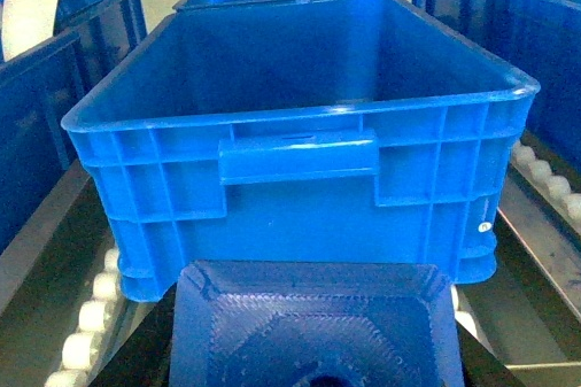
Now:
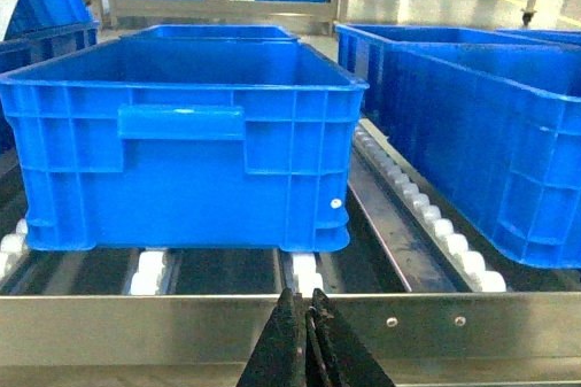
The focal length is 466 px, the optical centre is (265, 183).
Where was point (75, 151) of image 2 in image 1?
[169, 199]
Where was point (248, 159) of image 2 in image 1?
[379, 190]
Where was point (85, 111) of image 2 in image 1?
[176, 153]
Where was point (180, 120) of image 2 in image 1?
[298, 157]
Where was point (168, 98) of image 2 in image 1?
[278, 129]
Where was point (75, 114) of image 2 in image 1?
[165, 158]
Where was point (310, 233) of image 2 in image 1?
[452, 265]
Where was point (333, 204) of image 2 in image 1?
[481, 229]
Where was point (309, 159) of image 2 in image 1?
[456, 183]
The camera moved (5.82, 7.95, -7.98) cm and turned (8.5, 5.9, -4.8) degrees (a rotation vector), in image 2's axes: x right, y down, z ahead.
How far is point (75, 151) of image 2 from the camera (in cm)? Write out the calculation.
Same point in image 1: (169, 199)
Lens distortion: small
With the camera's turn undone = (169, 199) rotated by (-8.5, -5.9, 4.8) degrees = (112, 260)
Disparity in y = 260 − 151 = 109 px
Pixels from centre = 260 − 183 = 77 px
Depth = (focal length × move down − pixels from centre × move ahead) ÷ disparity = (466 × 7.95 − 77 × (-7.98)) ÷ 109 = (3704.7 − (-614.46)) ÷ 109 = 4319.16 ÷ 109 = 39.6 cm
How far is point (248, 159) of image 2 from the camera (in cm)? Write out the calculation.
Same point in image 1: (379, 190)
Lens distortion: small
With the camera's turn undone = (379, 190) rotated by (-8.5, -5.9, 4.8) degrees = (327, 267)
Disparity in y = 267 − 159 = 108 px
Pixels from centre = 267 − 183 = 84 px
Depth = (focal length × move down − pixels from centre × move ahead) ÷ disparity = (466 × 7.95 − 84 × (-7.98)) ÷ 108 = (3704.7 − (-670.32)) ÷ 108 = 4375.02 ÷ 108 = 40.5 cm
